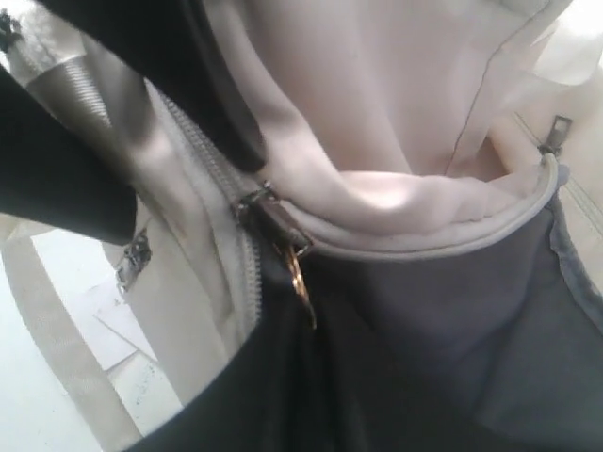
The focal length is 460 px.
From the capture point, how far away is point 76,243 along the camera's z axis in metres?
0.308

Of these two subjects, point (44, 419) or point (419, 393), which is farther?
point (44, 419)

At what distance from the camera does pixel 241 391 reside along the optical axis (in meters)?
0.075

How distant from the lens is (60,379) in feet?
0.926

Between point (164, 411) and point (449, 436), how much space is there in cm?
26.1

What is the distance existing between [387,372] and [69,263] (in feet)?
0.917

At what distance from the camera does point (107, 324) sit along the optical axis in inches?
11.66

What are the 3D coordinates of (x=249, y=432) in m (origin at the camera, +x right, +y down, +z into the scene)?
(-0.007, 0.031, 0.063)

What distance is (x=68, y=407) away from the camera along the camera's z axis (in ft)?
0.918

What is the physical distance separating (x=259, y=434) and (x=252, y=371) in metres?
0.019

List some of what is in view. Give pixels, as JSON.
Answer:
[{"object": "cream duffel bag", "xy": [377, 104]}]

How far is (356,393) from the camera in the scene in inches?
2.90

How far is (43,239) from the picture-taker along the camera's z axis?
0.309m

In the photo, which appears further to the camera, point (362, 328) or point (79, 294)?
point (79, 294)

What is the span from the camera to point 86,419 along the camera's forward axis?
0.279 metres

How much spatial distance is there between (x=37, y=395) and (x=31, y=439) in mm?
24

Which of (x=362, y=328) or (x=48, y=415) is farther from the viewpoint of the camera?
(x=48, y=415)

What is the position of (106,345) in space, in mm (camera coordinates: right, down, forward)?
(-121, 87, 293)
